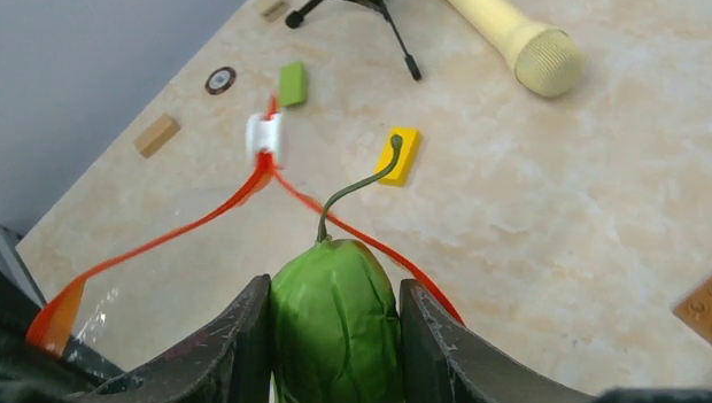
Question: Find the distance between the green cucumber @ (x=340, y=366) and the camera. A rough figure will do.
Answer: 12cm

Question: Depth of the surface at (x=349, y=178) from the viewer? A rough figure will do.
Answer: 44cm

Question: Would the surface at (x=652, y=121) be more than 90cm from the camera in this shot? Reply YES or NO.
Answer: NO

